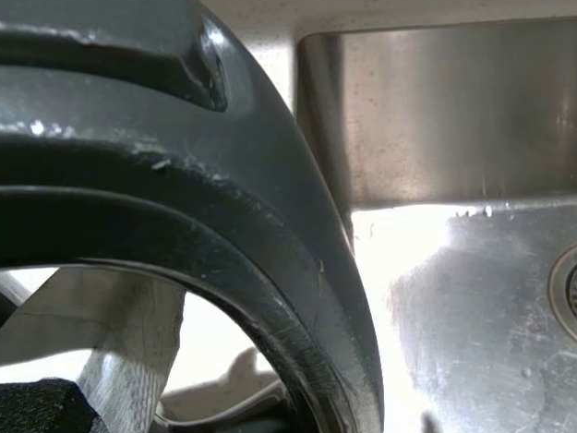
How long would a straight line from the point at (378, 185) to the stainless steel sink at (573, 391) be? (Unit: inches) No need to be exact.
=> 9 in
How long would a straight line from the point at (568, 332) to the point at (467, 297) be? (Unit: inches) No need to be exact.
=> 3 in
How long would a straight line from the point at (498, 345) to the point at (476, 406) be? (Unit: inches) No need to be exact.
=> 2 in
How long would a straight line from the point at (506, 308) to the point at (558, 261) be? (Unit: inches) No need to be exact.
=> 3 in
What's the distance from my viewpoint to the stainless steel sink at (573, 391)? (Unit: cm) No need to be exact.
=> 45 cm
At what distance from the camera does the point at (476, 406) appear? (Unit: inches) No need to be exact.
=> 18 in
